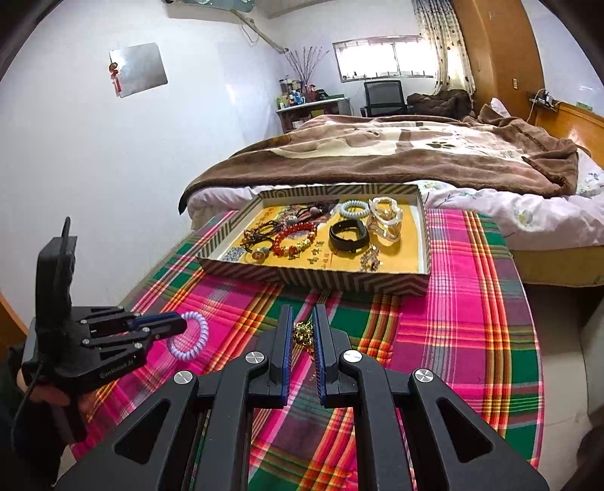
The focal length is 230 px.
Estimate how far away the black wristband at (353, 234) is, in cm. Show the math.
Physical size ≈ 5.3 cm
Edge pixels: (330, 241), (367, 231)
Apparent size = √((367 - 330)² + (241 - 231)²) = 38 px
Distance from the camera = focal length · physical size / apparent size = 230 · 5.3 / 38 = 32.1 cm
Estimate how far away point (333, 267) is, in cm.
29.6
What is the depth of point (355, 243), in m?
0.301
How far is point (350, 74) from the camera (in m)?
2.055
